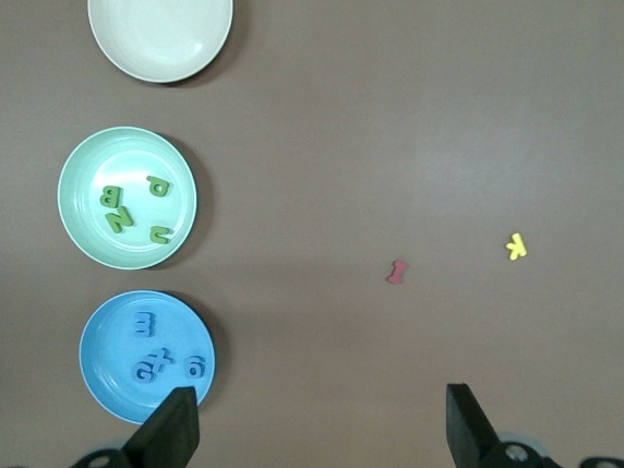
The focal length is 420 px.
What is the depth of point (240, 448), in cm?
62.6
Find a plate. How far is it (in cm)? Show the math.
Position in the image: (160, 25)
Opposite edges: (92, 28), (229, 28)
Size in pixels = 229 − 92 = 137 px
True size ≈ 18.8 cm
Depth = focal length × true size ÷ size in pixels = 420 × 18.8 ÷ 137 = 57.6 cm
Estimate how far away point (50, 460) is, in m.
0.641
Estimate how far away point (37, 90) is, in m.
0.601
